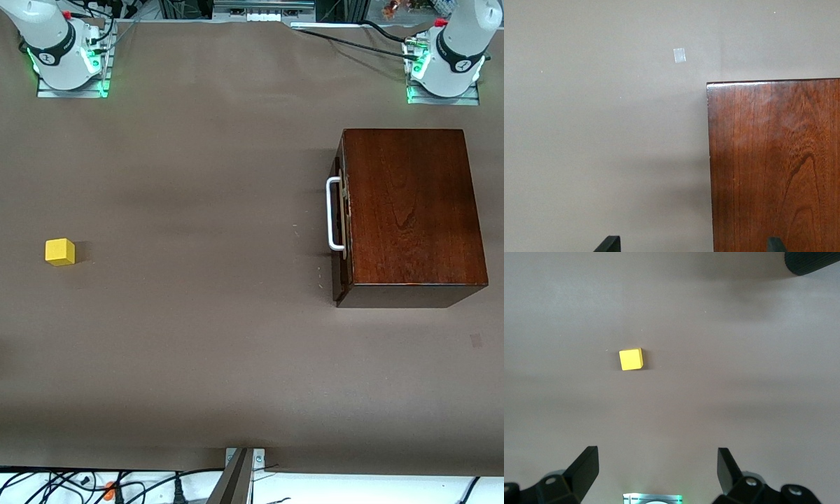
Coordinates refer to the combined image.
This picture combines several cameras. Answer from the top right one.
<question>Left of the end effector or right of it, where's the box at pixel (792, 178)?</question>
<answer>right</answer>
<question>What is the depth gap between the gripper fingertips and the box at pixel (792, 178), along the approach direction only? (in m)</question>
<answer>around 0.232 m</answer>
